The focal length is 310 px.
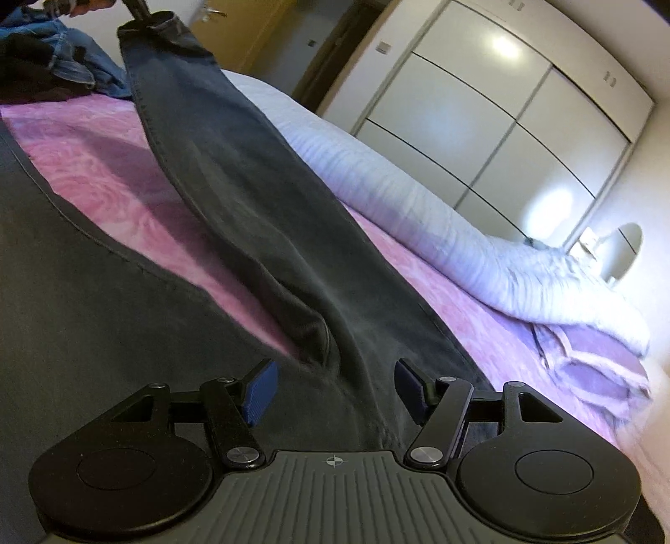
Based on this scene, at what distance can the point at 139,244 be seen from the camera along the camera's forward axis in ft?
0.713

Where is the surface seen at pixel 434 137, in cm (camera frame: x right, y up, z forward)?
(48.7, 79.4, 141.3)

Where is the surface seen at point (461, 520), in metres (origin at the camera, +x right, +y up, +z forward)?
(0.020, -0.038, 0.038)

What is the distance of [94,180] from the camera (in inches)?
9.16

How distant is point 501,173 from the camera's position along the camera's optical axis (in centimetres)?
139.3

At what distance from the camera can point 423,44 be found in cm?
119.5

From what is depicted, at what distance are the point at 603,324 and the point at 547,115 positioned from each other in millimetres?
1260

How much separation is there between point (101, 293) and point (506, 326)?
749 millimetres

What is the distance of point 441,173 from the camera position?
1.481 m

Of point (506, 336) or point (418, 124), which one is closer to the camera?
point (506, 336)

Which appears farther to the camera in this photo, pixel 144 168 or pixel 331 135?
pixel 331 135

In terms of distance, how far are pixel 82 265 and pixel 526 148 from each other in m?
1.791

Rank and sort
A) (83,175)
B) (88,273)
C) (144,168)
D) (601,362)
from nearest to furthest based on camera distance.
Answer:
(88,273)
(83,175)
(144,168)
(601,362)

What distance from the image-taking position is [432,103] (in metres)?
1.333

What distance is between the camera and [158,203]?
10.90 inches

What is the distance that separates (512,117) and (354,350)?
5.448 feet

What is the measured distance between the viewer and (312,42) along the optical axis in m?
1.755

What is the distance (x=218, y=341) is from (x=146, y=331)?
0.160 feet

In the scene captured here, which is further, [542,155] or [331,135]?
[542,155]

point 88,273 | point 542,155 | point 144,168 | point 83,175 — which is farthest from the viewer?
point 542,155

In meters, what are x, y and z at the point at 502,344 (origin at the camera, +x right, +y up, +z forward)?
(0.318, -0.103, 0.544)

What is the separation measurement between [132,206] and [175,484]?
0.289 m

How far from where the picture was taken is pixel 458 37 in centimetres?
112.6
